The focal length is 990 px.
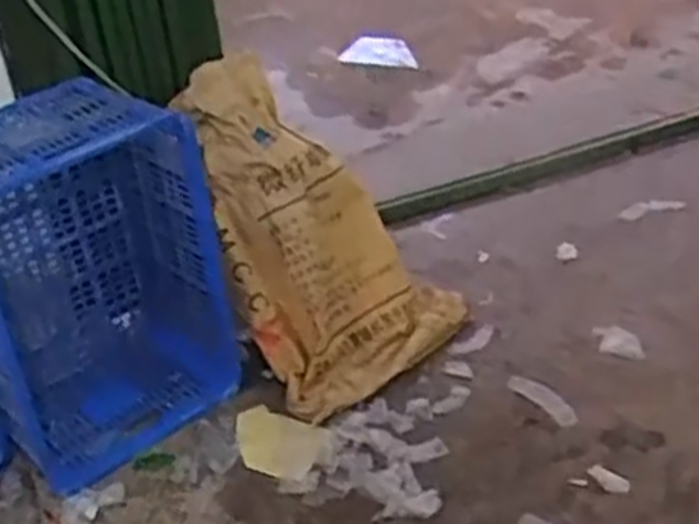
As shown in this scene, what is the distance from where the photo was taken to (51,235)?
1.813 metres

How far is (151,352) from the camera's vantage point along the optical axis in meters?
1.943

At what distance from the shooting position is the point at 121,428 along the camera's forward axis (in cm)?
183.6

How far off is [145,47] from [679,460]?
3.745 ft

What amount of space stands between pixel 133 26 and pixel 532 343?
37.08 inches

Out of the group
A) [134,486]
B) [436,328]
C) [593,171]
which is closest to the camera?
[134,486]

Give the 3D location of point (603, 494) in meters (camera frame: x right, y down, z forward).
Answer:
(0.406, 0.371, 1.601)

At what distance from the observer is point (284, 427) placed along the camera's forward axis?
180.6 cm

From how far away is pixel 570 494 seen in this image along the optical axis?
5.283 ft

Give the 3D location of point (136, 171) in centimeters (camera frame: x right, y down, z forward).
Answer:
(-38.3, -16.3, 176.6)

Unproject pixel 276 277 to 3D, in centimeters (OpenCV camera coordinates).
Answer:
(-13.5, 2.9, 182.0)

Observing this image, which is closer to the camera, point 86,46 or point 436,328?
point 86,46

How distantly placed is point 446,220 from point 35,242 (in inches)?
34.35

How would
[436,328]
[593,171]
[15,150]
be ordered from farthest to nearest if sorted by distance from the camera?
1. [593,171]
2. [436,328]
3. [15,150]

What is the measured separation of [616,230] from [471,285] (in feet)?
1.224

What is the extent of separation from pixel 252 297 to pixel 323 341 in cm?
15.8

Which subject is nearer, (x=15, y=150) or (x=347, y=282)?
(x=15, y=150)

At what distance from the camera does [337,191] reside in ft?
6.136

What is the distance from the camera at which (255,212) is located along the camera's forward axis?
1.796 metres

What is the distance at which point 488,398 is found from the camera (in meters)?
1.778

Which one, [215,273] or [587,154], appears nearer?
[215,273]

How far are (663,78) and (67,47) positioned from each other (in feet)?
5.186

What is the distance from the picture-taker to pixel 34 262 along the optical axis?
1817 mm
